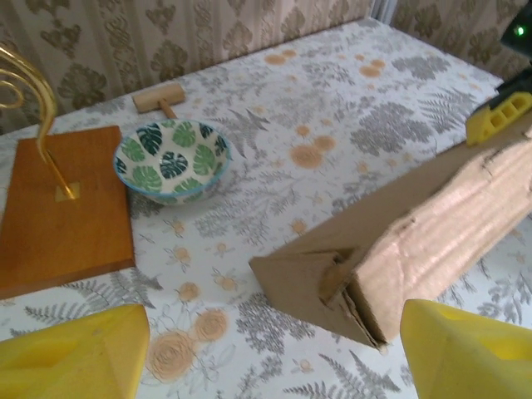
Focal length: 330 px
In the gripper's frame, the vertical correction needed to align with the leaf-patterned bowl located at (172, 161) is 61 mm down.
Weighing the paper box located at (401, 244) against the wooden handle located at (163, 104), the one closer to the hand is the paper box.
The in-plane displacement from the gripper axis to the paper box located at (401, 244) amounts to 69 mm right and 25 mm down.
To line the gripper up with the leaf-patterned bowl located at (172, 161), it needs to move 123 mm left.
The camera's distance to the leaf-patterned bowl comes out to 404 mm.
